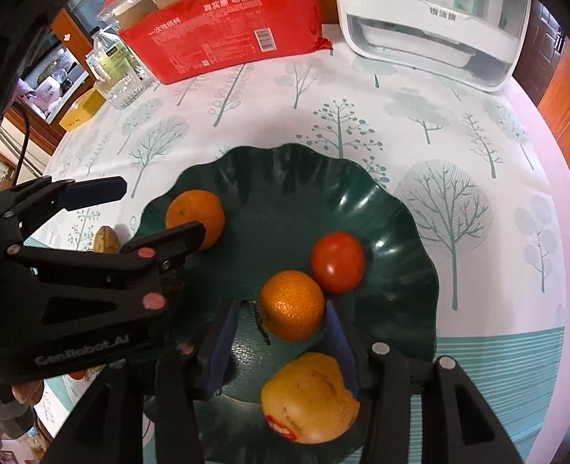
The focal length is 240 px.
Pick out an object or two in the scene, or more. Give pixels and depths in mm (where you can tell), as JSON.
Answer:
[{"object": "yellow box", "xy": [82, 110]}, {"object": "yellow apple", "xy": [309, 397], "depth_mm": 84}, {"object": "brown banana", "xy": [105, 239], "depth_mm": 184}, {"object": "glass bottle", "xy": [115, 69]}, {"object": "red package", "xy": [226, 34]}, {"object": "red tomato", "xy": [337, 261], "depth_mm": 131}]

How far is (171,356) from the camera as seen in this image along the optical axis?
6.4 cm

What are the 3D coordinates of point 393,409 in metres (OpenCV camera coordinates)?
(0.030, 0.047, 0.045)

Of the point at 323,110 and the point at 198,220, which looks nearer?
the point at 198,220

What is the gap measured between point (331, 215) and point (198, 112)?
0.22 m

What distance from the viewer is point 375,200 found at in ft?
0.48

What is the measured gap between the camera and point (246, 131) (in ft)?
0.74

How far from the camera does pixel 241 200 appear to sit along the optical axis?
0.18m

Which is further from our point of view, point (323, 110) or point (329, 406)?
point (323, 110)

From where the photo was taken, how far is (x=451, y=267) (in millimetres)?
141

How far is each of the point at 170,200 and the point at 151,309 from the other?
0.436 feet

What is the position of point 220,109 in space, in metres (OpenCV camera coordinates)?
(-0.078, -0.149, 0.250)

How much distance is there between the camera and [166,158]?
237 mm

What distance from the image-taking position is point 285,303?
4.25 inches

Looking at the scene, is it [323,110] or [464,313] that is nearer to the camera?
[464,313]

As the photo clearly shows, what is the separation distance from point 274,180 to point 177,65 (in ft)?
0.97

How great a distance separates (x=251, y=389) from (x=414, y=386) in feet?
0.37

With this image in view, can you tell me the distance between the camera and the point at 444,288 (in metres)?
0.14
